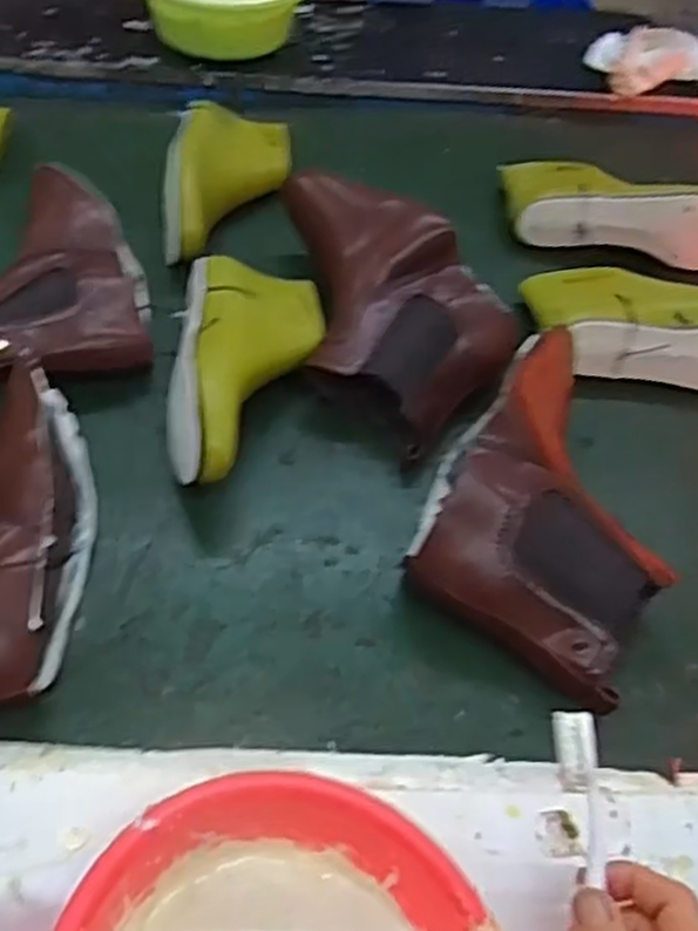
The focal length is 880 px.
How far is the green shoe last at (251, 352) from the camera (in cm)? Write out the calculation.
Opposite edges: (230, 257), (188, 485)
Real size ≈ 17.7 cm
Apparent size = sqrt((230 - 188)^2 + (485 - 257)^2) = 232 px
Distance = focal length * real size / apparent size = 880 * 17.7 / 232 = 67.1 cm
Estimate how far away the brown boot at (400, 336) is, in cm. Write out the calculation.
Opposite edges: (285, 184), (492, 389)
Real size ≈ 23.7 cm
Apparent size = sqrt((492 - 285)^2 + (389 - 184)^2) = 291 px
Distance = focal length * real size / apparent size = 880 * 23.7 / 291 = 71.7 cm
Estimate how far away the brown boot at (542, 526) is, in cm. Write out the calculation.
Opposite edges: (571, 343), (404, 575)
Real size ≈ 19.3 cm
Apparent size = sqrt((571 - 404)^2 + (575 - 343)^2) = 286 px
Distance = focal length * real size / apparent size = 880 * 19.3 / 286 = 59.4 cm
